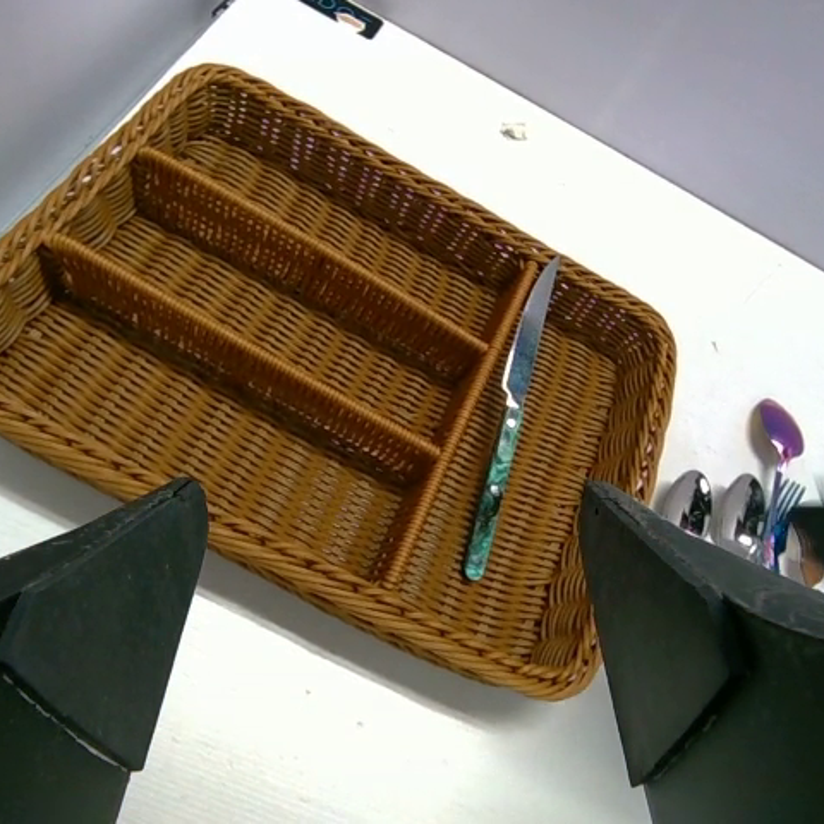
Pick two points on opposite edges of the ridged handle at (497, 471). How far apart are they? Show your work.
Actual size ≈ 11.6 cm
Opposite edges: (471, 579), (514, 408)
Size in the image = √((514 - 471)² + (579 - 408)²) = 176 px
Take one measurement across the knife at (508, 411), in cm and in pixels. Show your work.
Actual size ≈ 21.9 cm
Opposite edges: (470, 579), (542, 270)
Size in the image = √((542 - 470)² + (579 - 270)²) = 317 px
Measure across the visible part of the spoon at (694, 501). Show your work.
Actual size ≈ 3.3 cm
Opposite edges: (669, 489), (711, 510)
Size in the image = √((711 - 669)² + (510 - 489)²) = 47 px
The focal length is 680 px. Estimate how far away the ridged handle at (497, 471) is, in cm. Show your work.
Depth = focal length · actual size / size in the image = 680 · 11.6 / 176 = 44.8 cm
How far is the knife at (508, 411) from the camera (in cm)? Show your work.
Depth = focal length · actual size / size in the image = 680 · 21.9 / 317 = 47.0 cm
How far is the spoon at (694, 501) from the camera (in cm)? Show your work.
Depth = focal length · actual size / size in the image = 680 · 3.3 / 47 = 47.7 cm
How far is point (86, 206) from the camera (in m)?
0.391
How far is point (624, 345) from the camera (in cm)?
51.0
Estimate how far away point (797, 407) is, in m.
0.589
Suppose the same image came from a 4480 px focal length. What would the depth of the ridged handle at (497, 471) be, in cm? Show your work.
Depth = focal length · actual size / size in the image = 4480 · 11.6 / 176 = 295.3 cm
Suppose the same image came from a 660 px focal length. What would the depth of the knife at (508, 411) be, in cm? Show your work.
Depth = focal length · actual size / size in the image = 660 · 21.9 / 317 = 45.6 cm
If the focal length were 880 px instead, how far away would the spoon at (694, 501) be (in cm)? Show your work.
Depth = focal length · actual size / size in the image = 880 · 3.3 / 47 = 61.8 cm
